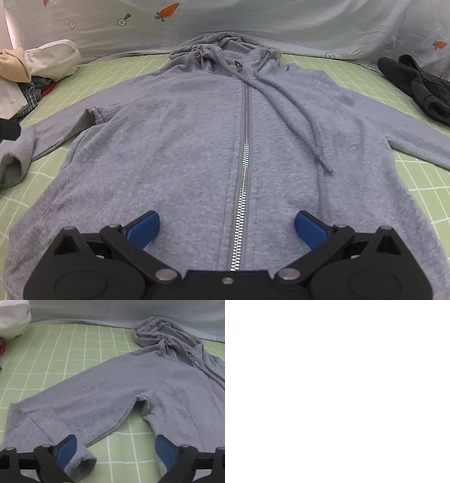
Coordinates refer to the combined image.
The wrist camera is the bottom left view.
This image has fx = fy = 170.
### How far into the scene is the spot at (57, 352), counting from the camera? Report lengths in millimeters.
376 mm

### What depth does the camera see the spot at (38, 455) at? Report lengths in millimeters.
82 mm

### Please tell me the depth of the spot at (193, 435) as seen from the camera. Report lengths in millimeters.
245 mm

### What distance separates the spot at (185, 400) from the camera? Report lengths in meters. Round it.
0.30 m

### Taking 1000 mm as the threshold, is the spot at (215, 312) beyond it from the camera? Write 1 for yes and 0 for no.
0

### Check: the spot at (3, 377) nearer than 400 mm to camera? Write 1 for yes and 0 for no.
1

